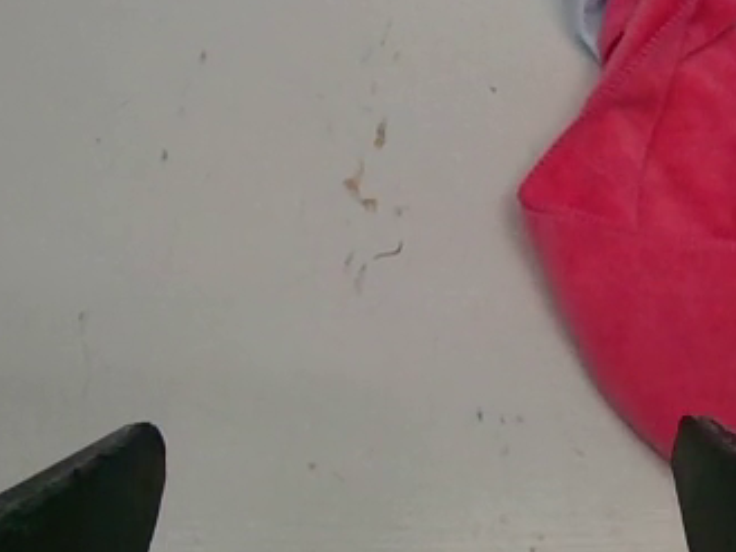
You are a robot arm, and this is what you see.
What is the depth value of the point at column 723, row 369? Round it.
Roughly 40 centimeters from the viewpoint.
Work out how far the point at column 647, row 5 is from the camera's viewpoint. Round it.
It's roughly 47 centimeters from the lens.
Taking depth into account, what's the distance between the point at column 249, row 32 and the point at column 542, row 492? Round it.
About 28 centimeters, straight-line.
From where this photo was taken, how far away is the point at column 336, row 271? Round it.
It's 42 centimeters away.
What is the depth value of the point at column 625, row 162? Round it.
About 45 centimeters.
